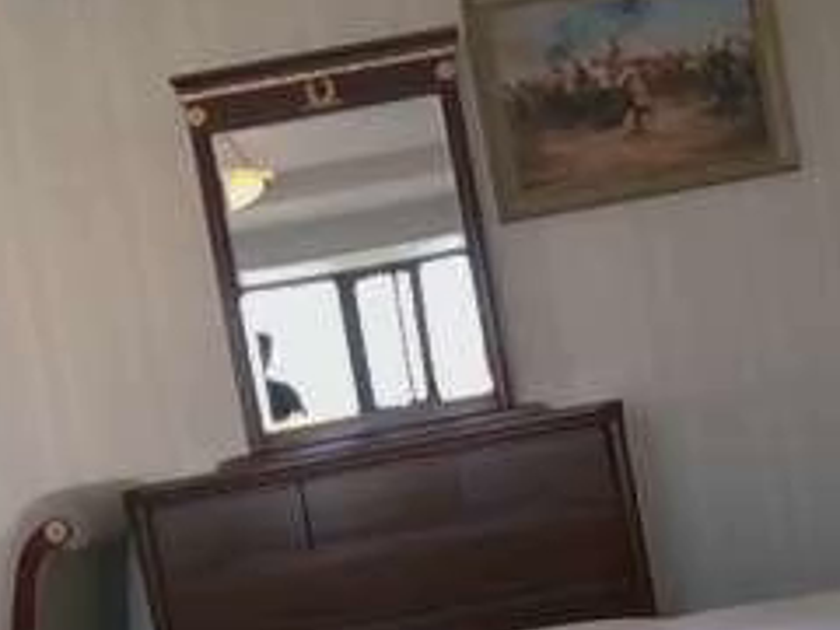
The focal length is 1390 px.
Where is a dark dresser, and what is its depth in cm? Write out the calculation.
Position in the image: (288, 561)
Edges: (152, 605), (635, 505)
Size in the image = sqrt((635 - 152)^2 + (605 - 505)^2) = 493 px
Actual size: about 113.9 cm
Depth = focal length * actual size / size in the image = 1390 * 113.9 / 493 = 321.1 cm
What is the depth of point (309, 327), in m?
3.607
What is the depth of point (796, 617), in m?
1.482
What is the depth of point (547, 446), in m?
3.197
